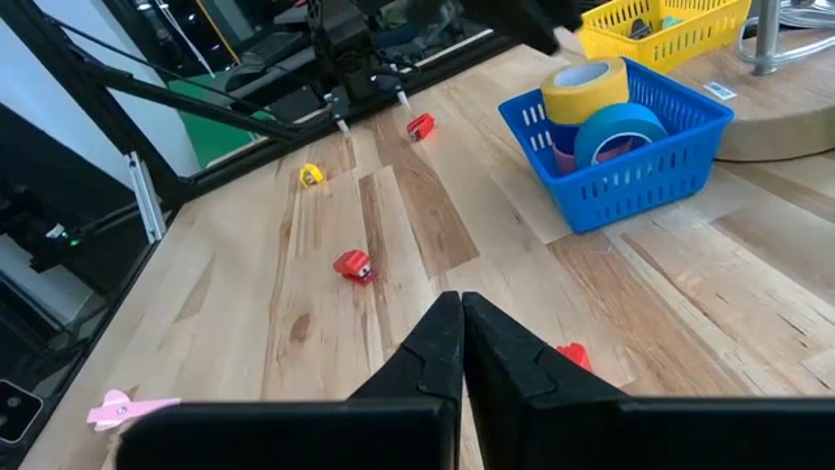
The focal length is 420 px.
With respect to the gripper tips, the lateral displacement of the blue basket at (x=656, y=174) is 13.5 cm to the right.
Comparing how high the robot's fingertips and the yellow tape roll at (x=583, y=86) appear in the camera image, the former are lower.
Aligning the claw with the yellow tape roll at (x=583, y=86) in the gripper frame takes 10.2 cm to the right and 5.1 cm up.
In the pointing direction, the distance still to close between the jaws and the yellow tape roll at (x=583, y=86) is 21.9 cm.
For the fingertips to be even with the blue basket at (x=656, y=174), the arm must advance 16.4 cm.
